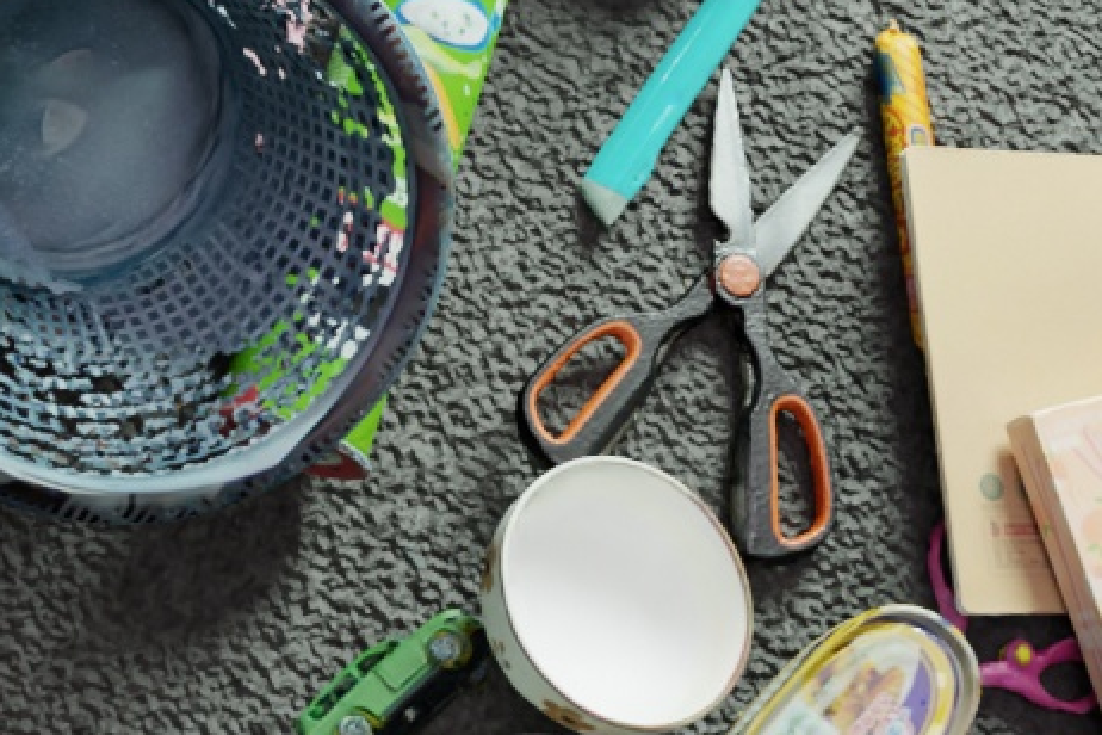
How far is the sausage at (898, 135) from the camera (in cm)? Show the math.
Edge pixels: (877, 35), (923, 340)
Physical span ≈ 14.0 cm
Span in pixels = sqrt((923 - 877)^2 + (340 - 35)^2) = 308 px
Focal length ≈ 2190 px
Depth = focal length * physical span / span in pixels = 2190 * 14.0 / 308 = 99.5 cm
